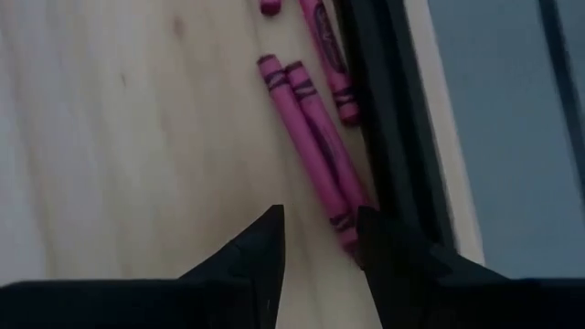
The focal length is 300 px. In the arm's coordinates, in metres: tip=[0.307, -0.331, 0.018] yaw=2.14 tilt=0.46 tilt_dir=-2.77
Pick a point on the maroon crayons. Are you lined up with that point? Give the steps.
Maroon crayons: at (317, 134)
Going straight down, the gripper lands at: (316, 213)
Offset right in the picture: about -0.001 m
Offset up in the picture: about 0.032 m
Picture right, in the arm's axes = (cos(yaw), sin(yaw)) = (cos(2.14), sin(2.14)) = (-0.539, 0.842)
Picture up, in the arm's axes = (-sin(yaw), cos(yaw)) = (-0.842, -0.539)
Move = offset right * picture right + offset up * picture up = -0.001 * (-0.539, 0.842) + 0.032 * (-0.842, -0.539) = (-0.026, -0.018) m
Target = tip + move = (0.307, -0.331) + (-0.026, -0.018) = (0.281, -0.349) m
Length of the move = sqrt((-0.026)^2 + (-0.018)^2) = 0.032 m
Lined up (within 0.02 m)? 0.032 >= 0.02, so no
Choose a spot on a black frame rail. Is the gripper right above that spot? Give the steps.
Black frame rail: at (388, 137)
Going straight down, the gripper lands at: (316, 213)
Offset right in the picture: about 0.025 m
Offset up in the picture: about 0.029 m
Picture right, in the arm's axes = (cos(yaw), sin(yaw)) = (cos(2.14), sin(2.14)) = (-0.539, 0.842)
Picture up, in the arm's axes = (-sin(yaw), cos(yaw)) = (-0.842, -0.539)
Move = offset right * picture right + offset up * picture up = 0.025 * (-0.539, 0.842) + 0.029 * (-0.842, -0.539) = (-0.038, 0.005) m
Target = tip + move = (0.307, -0.331) + (-0.038, 0.005) = (0.269, -0.326) m
Length of the move = sqrt((-0.038)^2 + 0.005^2) = 0.038 m
Lined up (within 0.02 m)? 0.038 >= 0.02, so no
